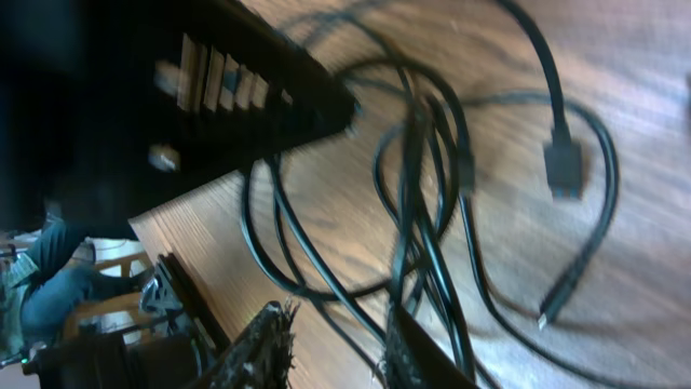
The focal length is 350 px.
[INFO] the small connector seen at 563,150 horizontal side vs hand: right
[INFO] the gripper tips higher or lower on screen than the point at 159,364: higher
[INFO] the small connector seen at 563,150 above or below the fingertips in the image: above
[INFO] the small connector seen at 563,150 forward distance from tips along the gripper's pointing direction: 3.6 in
